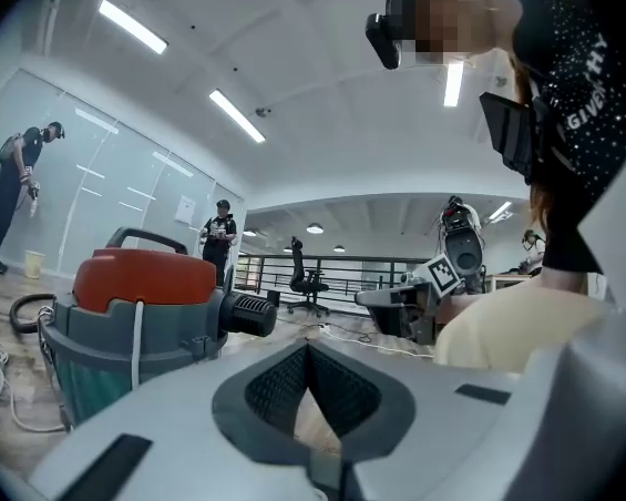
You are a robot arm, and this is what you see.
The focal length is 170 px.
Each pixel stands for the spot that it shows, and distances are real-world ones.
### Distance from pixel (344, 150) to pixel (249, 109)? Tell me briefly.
Straight-line distance, pixel (249, 109) to pixel (344, 150): 2.22m.

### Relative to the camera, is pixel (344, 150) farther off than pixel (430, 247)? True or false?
False

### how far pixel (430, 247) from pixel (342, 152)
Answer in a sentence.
A string stretched from pixel (430, 247) to pixel (342, 152) would measure 5.27m.

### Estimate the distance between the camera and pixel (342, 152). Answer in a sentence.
The camera's distance to pixel (342, 152) comes out to 3.41m.

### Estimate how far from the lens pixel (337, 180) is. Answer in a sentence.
The image puts pixel (337, 180) at a depth of 3.32m.

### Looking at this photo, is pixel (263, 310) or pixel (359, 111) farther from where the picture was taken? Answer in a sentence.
Between pixel (263, 310) and pixel (359, 111), the more distant from the lens is pixel (359, 111).

